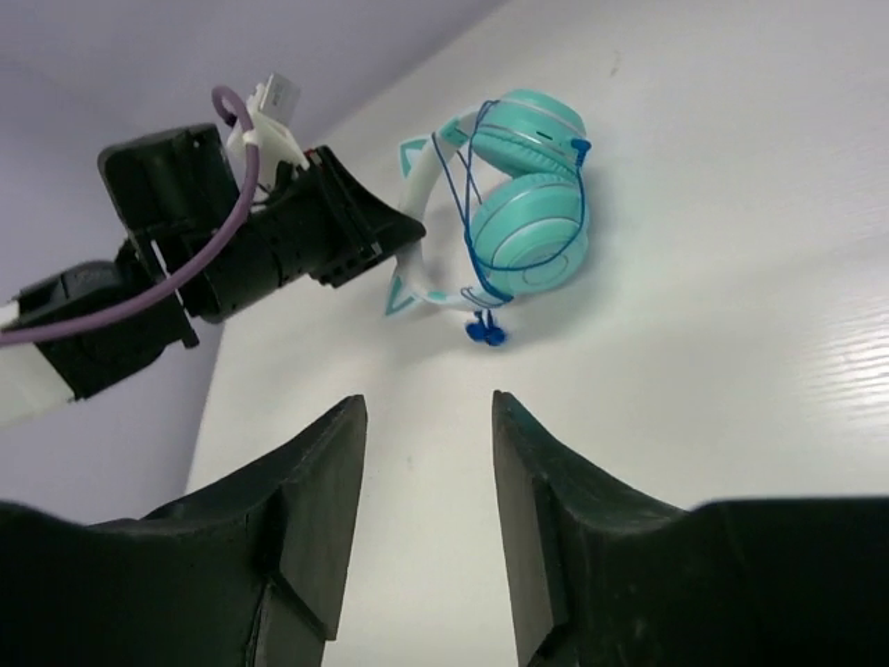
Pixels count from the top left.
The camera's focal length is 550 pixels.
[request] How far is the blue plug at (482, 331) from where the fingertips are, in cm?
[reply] 30.5 cm away.
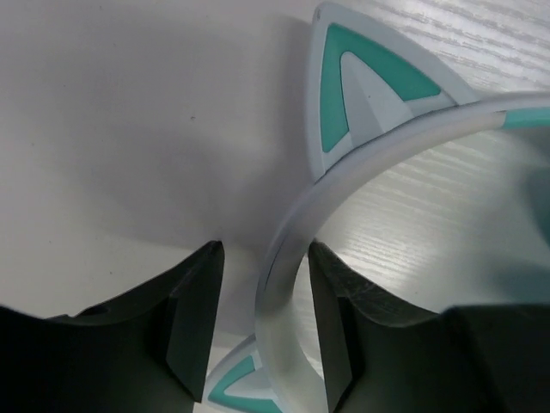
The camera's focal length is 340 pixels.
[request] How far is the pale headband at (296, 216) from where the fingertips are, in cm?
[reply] 3.9 cm away.
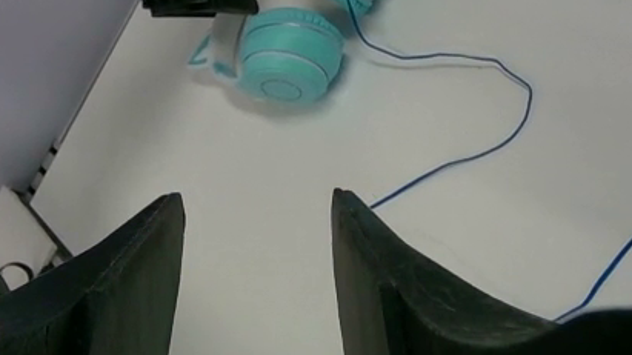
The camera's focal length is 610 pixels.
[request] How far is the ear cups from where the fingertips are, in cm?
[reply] 30.8 cm away.
